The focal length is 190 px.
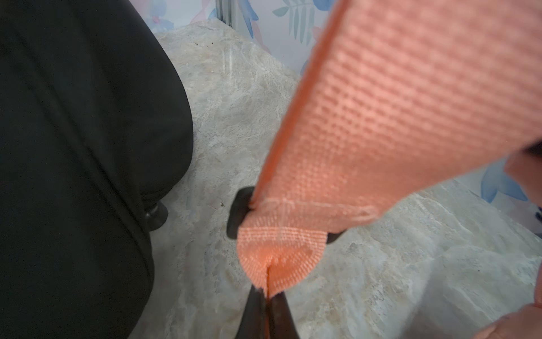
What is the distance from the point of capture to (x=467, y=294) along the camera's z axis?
0.201 metres

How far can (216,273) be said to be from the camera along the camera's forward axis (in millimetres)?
181

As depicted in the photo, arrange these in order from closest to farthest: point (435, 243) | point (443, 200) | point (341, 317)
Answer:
point (341, 317)
point (435, 243)
point (443, 200)

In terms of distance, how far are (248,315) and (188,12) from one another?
548mm

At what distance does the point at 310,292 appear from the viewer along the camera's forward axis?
18.2cm

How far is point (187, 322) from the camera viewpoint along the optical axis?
0.525ft

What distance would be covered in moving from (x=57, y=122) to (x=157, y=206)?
0.422 ft

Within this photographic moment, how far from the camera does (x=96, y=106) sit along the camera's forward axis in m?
0.082

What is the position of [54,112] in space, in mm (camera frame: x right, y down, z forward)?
(-78, -21, 70)

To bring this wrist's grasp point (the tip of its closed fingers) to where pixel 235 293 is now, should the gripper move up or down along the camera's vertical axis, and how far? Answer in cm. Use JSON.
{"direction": "down", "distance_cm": 5.3}

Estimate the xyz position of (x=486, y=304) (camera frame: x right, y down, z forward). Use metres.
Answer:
(0.231, 0.129, 0.198)

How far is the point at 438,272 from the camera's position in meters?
0.209

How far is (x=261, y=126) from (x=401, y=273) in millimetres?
240

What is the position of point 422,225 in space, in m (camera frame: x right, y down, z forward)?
(0.194, 0.061, 0.237)

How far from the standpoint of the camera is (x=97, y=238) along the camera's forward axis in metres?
0.094

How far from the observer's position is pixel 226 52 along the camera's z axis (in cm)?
37.6

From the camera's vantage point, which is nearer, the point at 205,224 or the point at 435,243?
the point at 205,224

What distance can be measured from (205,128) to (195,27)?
0.282m

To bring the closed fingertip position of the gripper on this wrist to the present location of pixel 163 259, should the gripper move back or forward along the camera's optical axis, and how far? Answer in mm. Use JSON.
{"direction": "forward", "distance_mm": 86}

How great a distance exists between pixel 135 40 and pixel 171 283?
0.223m

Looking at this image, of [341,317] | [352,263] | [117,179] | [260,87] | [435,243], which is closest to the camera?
[117,179]

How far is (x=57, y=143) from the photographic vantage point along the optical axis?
0.239 feet

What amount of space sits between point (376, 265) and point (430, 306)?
0.058m

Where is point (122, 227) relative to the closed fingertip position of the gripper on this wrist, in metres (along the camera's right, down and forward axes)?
(-0.079, -0.022, 0.009)

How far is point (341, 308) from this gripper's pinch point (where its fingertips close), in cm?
13.0

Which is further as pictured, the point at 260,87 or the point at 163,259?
the point at 260,87

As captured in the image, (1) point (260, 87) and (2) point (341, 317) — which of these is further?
(1) point (260, 87)
